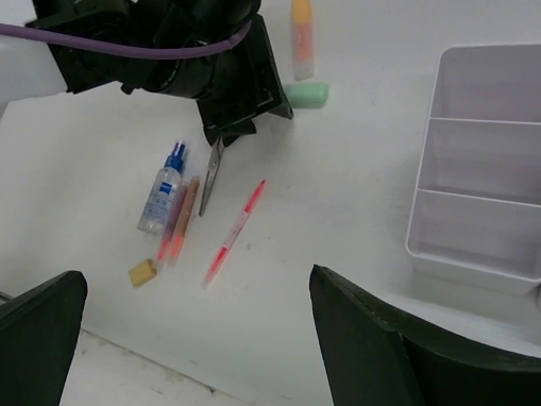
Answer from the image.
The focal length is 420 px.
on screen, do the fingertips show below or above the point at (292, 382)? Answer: Above
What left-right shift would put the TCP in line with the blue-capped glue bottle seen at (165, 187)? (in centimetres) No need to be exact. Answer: Left 5 cm
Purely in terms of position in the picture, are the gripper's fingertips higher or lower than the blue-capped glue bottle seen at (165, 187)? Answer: Lower
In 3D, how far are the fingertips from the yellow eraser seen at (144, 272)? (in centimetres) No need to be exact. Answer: 40 cm
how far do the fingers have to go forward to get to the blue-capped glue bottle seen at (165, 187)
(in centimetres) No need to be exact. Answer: 30 cm
